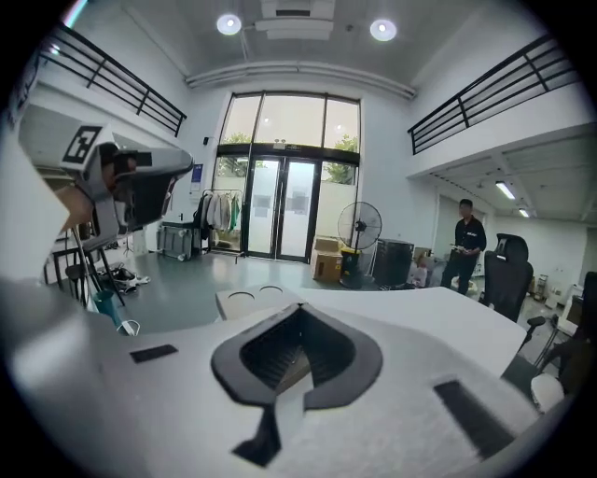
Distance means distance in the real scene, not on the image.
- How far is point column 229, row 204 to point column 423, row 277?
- Around 4.37 meters.
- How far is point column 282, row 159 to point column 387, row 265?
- Around 3.23 meters.
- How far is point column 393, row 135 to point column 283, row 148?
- Around 2.74 meters.
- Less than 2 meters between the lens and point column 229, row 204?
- no
